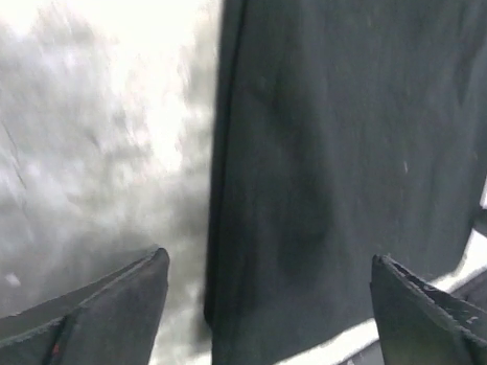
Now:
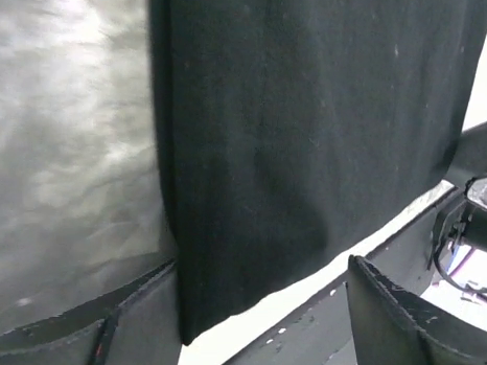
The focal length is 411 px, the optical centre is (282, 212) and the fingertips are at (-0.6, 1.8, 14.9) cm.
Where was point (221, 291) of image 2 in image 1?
[243, 356]
